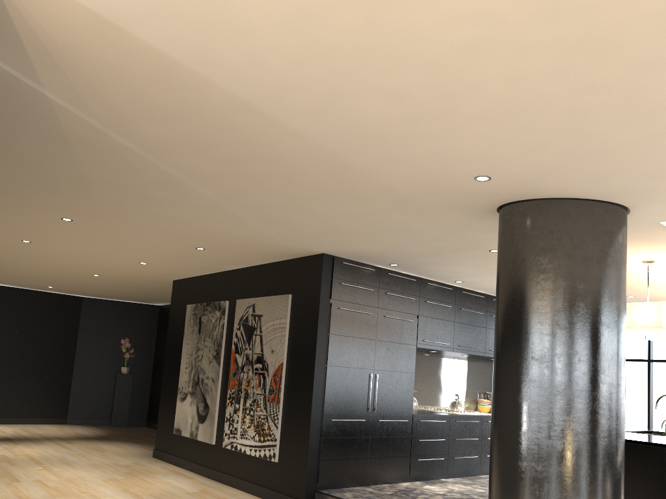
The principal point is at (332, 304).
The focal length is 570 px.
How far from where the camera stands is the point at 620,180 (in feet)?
11.5

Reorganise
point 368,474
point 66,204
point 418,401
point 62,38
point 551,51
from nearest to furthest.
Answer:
point 551,51
point 62,38
point 66,204
point 368,474
point 418,401

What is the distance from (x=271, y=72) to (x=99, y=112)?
1132 mm

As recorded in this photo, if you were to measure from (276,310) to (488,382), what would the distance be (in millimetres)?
4185

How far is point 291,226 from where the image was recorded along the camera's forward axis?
5.21 m

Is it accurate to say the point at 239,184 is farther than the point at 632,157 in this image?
Yes

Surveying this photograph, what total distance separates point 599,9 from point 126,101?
7.22 feet

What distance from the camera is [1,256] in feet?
26.2

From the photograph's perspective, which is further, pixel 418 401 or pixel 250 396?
pixel 418 401

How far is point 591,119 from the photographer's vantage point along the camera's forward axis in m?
2.77

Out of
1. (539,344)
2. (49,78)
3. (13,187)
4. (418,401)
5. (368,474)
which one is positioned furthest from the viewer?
(418,401)

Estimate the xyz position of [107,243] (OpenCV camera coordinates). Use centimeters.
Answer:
(-258, -70, 656)

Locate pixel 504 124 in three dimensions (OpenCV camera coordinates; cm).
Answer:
(86, -91, 289)

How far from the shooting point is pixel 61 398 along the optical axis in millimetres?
12086

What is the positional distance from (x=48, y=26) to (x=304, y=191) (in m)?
2.11

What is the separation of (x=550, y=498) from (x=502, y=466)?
1.15 feet

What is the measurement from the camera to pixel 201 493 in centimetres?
648

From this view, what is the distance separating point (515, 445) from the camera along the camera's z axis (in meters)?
3.82

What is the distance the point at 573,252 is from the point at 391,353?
3221mm

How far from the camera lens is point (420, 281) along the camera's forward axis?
720 cm

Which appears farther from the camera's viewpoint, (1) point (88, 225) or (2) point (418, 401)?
(2) point (418, 401)

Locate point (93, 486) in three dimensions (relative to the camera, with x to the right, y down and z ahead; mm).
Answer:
(-2686, 2041, 6435)

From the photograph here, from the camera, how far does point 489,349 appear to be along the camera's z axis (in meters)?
8.08
